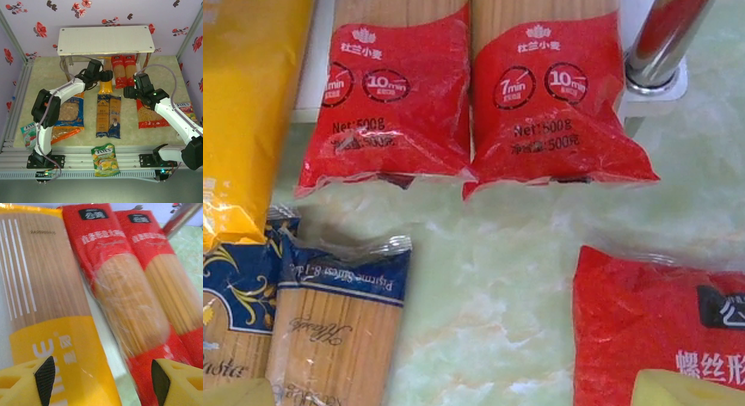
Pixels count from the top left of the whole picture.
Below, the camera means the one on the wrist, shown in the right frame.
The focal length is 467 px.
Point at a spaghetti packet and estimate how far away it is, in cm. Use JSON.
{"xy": [336, 345], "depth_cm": 25.3}
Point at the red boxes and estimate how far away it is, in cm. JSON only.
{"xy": [544, 70], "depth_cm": 19.8}
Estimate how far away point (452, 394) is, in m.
0.268
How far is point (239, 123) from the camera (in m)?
0.232
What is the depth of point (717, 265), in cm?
27.2
